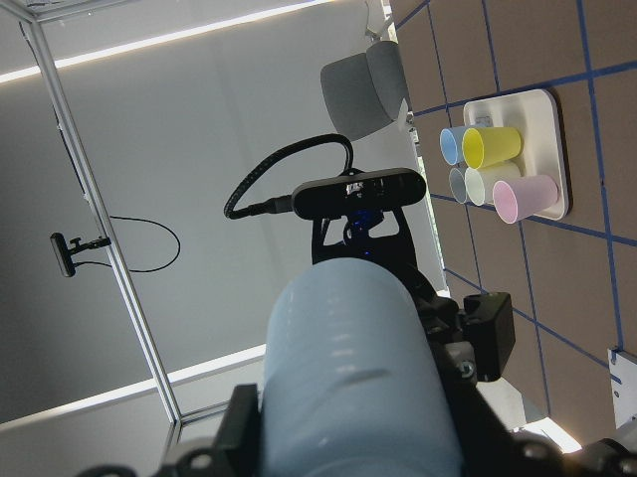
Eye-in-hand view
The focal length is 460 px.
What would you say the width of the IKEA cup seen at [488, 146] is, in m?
0.067 m.
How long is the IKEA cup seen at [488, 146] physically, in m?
0.103 m.
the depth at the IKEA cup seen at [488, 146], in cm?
82.8 cm.
